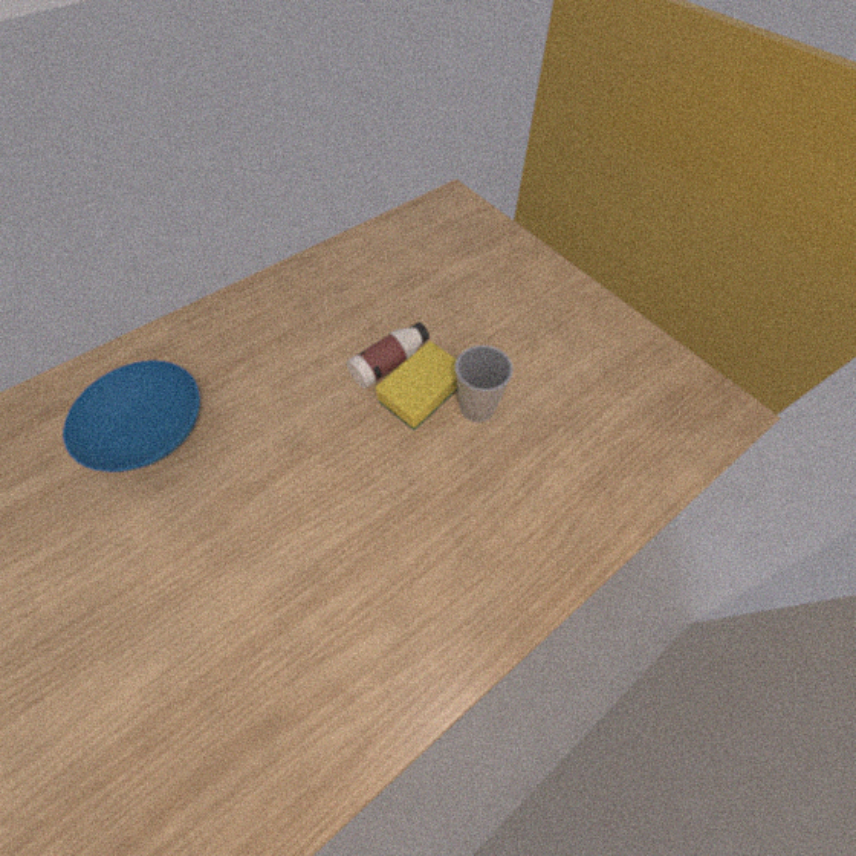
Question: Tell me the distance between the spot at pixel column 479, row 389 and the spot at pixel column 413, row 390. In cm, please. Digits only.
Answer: 10.1

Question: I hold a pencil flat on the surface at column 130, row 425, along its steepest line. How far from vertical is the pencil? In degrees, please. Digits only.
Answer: 89

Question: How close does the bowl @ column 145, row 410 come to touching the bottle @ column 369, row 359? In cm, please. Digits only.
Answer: 19.0

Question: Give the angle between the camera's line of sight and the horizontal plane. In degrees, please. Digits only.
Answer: 61

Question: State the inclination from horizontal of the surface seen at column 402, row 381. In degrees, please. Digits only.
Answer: 0

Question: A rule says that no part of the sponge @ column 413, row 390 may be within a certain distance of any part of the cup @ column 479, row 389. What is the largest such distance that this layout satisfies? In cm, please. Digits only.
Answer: 1.1

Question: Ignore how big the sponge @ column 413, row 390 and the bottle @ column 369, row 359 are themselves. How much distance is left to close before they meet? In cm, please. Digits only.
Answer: 0.8

